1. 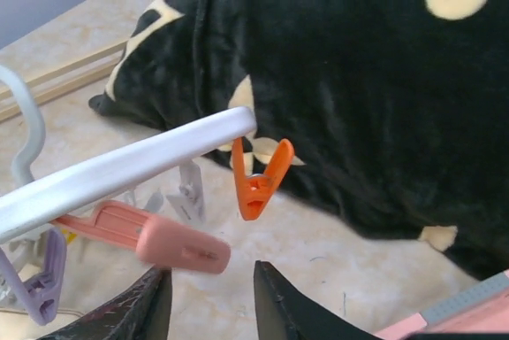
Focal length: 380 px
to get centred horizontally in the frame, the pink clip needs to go right.
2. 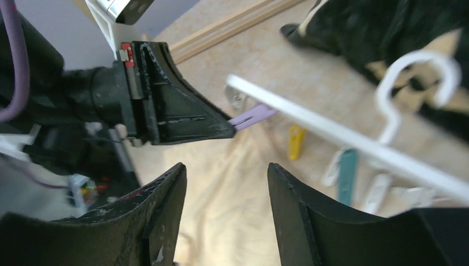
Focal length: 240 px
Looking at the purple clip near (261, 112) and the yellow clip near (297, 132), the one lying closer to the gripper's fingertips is the purple clip.
